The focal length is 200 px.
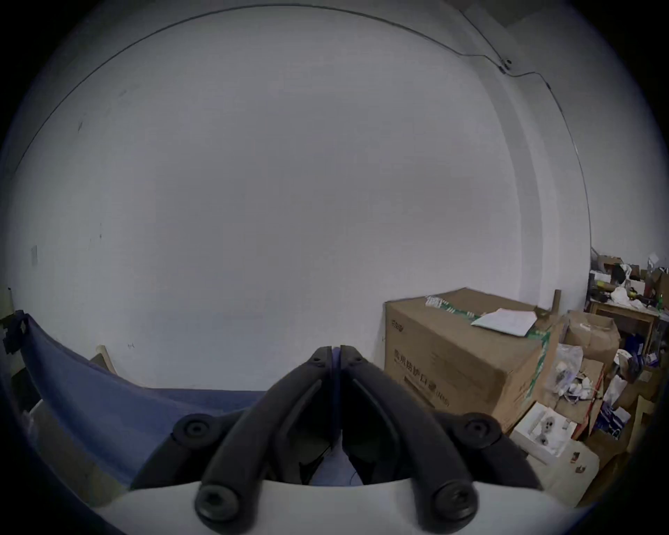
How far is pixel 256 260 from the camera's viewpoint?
689mm

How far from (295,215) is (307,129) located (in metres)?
0.36

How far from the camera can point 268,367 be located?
2.436 feet

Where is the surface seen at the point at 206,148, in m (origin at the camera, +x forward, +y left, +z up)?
(0.577, 0.503, 0.468)

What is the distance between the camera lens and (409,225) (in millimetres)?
817

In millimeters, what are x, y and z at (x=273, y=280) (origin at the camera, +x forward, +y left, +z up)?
(714, 227, -48)

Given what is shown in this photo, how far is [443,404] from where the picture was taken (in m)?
0.46

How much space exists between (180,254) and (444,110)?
1.50 m

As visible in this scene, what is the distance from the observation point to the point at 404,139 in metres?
0.76

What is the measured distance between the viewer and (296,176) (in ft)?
2.25

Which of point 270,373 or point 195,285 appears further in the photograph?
point 270,373

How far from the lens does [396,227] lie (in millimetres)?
805

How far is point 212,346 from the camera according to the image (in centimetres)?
67.3

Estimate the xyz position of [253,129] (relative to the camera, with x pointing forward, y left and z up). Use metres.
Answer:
(0.614, 0.318, 0.547)

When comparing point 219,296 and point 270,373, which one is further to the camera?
point 270,373

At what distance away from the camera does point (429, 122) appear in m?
0.77

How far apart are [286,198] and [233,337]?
1.910 ft

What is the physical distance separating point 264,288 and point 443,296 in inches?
31.58

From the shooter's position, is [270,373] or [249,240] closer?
[249,240]

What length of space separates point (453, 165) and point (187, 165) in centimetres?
123.4

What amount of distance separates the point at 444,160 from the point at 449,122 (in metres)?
0.30
